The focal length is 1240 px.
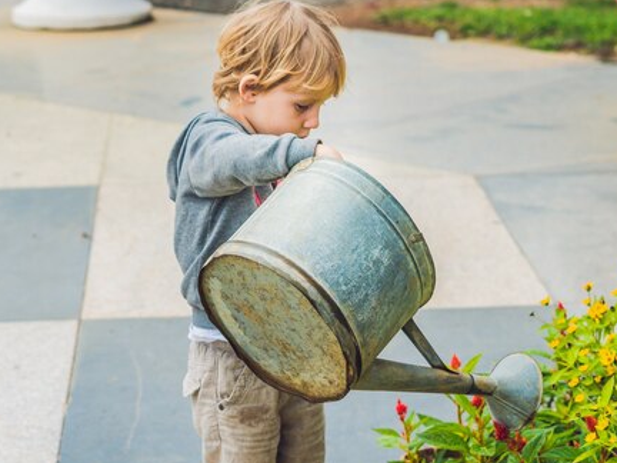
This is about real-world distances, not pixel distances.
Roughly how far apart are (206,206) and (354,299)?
0.54 meters

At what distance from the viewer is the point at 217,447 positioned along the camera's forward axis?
2444 millimetres

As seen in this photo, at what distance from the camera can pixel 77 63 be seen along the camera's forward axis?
303 inches

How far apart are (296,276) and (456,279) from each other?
2.67m

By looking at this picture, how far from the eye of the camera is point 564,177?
214 inches

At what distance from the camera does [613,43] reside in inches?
315

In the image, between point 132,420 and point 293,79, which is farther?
point 132,420

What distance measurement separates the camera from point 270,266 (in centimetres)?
184

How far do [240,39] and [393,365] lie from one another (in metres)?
0.65

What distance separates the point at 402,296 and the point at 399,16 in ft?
24.0

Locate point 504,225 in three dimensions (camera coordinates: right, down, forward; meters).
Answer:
(0.77, -0.02, 4.91)

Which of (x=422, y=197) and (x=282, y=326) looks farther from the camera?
(x=422, y=197)

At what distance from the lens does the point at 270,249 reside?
1.85 m

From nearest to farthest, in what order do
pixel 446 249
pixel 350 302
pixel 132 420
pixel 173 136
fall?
pixel 350 302 → pixel 132 420 → pixel 446 249 → pixel 173 136

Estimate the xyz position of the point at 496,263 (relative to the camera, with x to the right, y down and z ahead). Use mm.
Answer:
(684, 118, 4566)

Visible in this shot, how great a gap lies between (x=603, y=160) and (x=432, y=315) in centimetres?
187

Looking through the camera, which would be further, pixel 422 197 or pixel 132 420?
pixel 422 197

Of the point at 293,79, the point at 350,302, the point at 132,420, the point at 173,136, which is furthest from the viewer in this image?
the point at 173,136

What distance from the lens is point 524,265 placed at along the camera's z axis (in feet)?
14.9

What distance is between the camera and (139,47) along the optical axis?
816cm

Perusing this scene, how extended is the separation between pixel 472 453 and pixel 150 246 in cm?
243

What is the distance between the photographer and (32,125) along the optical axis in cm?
634

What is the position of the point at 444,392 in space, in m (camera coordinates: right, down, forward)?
(0.24, 0.28, 2.20)
